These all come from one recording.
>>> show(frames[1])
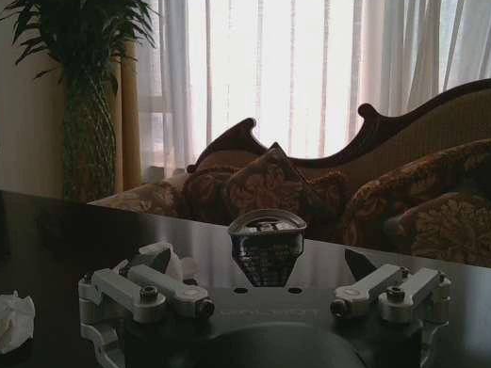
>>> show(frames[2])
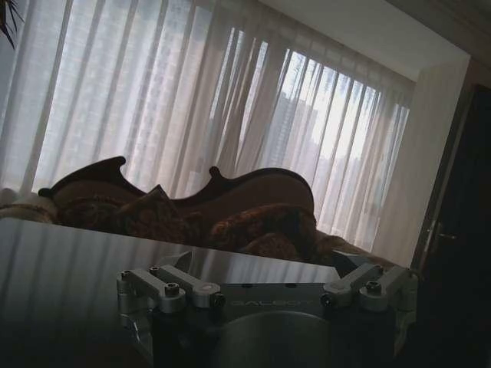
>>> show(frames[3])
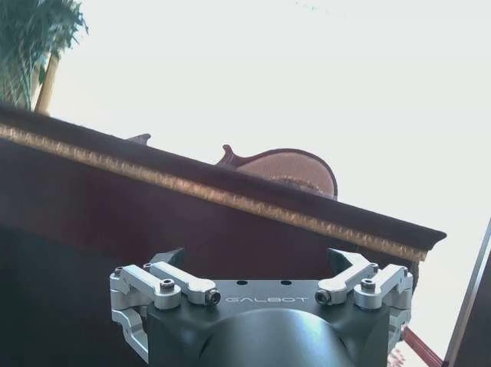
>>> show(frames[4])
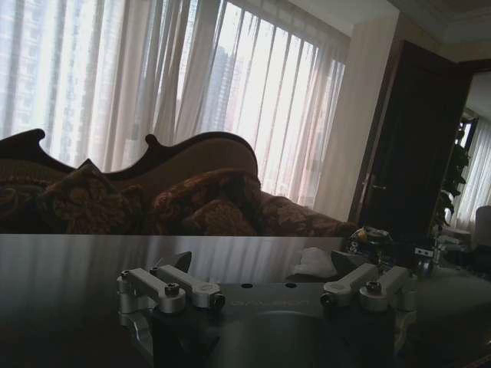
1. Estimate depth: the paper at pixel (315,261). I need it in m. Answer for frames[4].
roughly 0.56 m
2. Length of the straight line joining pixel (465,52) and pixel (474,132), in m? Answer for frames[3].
roughly 0.49 m
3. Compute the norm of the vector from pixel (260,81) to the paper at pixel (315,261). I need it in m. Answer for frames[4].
roughly 2.48 m
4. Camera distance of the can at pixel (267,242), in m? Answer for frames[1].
roughly 0.23 m
